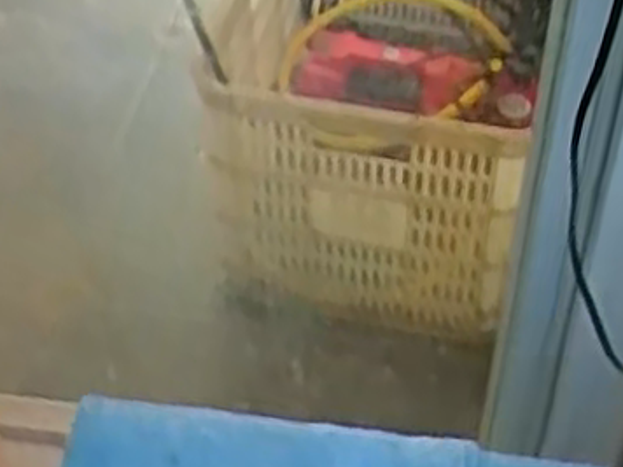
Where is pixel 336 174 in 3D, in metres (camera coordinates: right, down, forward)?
(0.031, -0.073, 1.487)

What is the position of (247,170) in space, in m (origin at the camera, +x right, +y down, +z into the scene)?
(-0.084, -0.083, 1.599)

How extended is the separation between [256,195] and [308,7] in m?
0.534

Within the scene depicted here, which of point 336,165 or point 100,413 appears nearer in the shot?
point 100,413

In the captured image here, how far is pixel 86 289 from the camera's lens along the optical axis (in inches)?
80.50

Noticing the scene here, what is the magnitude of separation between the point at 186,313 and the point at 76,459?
4.477 ft

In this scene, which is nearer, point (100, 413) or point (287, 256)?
point (100, 413)

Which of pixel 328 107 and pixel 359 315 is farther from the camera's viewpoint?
pixel 359 315

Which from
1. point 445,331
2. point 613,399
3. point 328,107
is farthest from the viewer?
point 445,331

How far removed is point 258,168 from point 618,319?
98.4 cm

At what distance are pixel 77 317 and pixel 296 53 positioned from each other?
604mm

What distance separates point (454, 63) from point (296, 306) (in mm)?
408

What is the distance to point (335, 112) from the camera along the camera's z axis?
1.385 m

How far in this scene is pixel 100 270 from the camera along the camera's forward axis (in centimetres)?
201.7

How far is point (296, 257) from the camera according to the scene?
1653 millimetres

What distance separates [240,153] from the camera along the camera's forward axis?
160.1 centimetres

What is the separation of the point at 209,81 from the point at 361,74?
25.4 cm

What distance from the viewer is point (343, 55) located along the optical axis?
5.522ft

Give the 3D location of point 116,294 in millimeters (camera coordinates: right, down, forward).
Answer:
(-319, 100, 1979)

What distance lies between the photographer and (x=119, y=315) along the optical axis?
198.9 cm

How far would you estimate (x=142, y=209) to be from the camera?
6.281 feet

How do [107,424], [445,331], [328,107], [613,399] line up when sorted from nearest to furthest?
[107,424], [613,399], [328,107], [445,331]

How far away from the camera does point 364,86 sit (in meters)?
1.663
